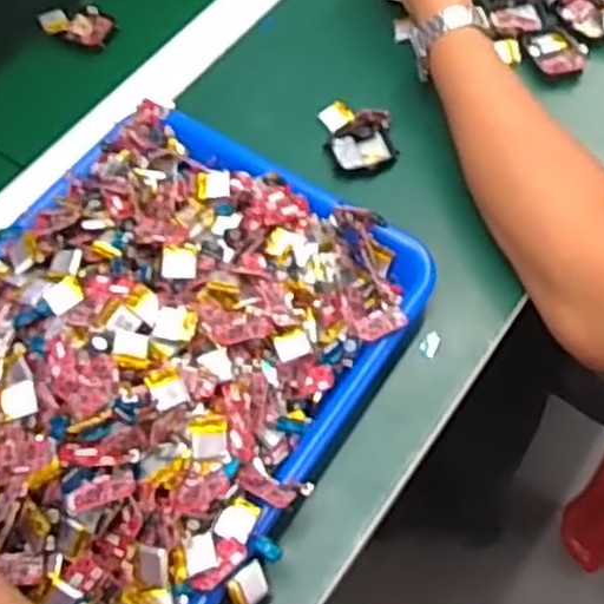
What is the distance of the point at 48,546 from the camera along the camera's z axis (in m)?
0.430

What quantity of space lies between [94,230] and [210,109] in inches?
5.66

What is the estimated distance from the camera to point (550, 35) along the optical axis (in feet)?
1.988

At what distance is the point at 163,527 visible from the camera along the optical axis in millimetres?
423

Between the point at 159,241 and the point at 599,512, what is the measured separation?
0.784 m

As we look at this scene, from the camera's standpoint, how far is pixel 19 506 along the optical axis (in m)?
0.416

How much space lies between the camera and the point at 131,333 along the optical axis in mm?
456

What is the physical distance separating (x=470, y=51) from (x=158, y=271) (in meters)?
0.250

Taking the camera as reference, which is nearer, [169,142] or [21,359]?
[21,359]

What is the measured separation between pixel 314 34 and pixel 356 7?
0.139 feet

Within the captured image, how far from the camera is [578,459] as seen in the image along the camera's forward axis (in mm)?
1164

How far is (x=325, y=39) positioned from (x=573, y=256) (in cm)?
28.4

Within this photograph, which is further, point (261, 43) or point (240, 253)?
point (261, 43)

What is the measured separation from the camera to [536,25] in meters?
0.613

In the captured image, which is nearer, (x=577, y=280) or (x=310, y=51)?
(x=577, y=280)

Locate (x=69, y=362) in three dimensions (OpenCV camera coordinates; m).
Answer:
(-0.125, 0.032, 0.445)

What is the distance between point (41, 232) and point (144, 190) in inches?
2.73

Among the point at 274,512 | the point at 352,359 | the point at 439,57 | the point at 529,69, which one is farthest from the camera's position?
the point at 529,69

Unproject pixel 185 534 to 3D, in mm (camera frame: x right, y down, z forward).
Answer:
(-58, 116, 419)

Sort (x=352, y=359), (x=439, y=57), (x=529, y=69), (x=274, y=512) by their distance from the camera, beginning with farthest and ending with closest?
(x=529, y=69) → (x=439, y=57) → (x=352, y=359) → (x=274, y=512)

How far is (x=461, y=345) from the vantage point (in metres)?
0.505

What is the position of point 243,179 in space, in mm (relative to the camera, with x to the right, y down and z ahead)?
(-38, -80, 536)

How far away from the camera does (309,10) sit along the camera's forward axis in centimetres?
65.0
